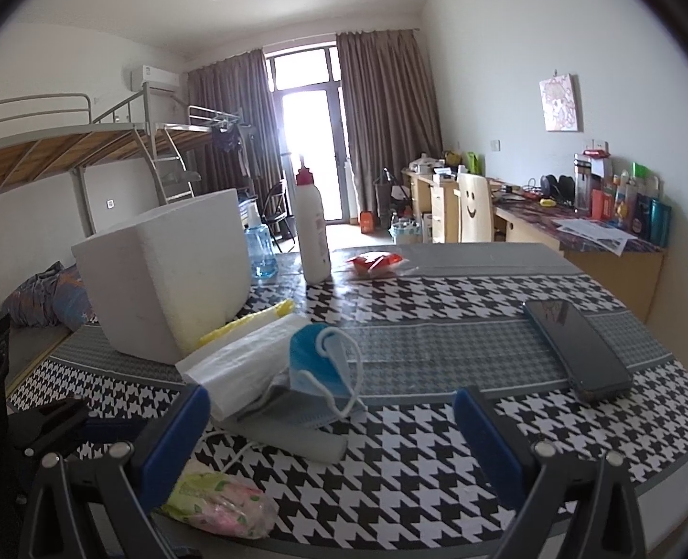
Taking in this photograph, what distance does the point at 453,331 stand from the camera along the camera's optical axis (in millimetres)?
292

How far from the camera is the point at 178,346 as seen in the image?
0.26 metres

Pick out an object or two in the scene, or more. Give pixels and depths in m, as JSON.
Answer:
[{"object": "white pump bottle", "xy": [311, 226], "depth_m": 0.411}, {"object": "black phone", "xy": [575, 350], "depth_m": 0.210}, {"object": "white foam box", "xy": [163, 274], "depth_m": 0.240}, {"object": "red snack packet", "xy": [373, 261], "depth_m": 0.439}, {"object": "houndstooth tablecloth", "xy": [426, 460], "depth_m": 0.160}, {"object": "mask", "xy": [321, 365], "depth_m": 0.162}]

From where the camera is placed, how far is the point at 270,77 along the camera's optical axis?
127.99 inches

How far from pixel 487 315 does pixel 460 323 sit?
0.134ft

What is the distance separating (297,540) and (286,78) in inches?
173.19

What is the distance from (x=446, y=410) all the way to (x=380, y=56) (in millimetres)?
4107

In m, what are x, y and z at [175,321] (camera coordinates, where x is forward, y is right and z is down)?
(0.254, -0.168, 0.040)

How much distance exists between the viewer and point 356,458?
0.17 metres

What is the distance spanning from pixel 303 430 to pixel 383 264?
28.5 centimetres

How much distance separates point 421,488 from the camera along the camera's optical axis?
14.2cm

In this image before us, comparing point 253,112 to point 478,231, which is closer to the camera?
point 478,231

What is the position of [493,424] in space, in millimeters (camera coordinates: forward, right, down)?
(76, 48, 45)

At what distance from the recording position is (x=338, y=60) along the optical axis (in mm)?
3146

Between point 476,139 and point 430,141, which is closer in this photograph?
point 476,139

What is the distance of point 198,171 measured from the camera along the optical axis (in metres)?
3.66

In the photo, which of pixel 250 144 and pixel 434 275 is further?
pixel 250 144

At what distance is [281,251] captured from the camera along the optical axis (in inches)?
122.65
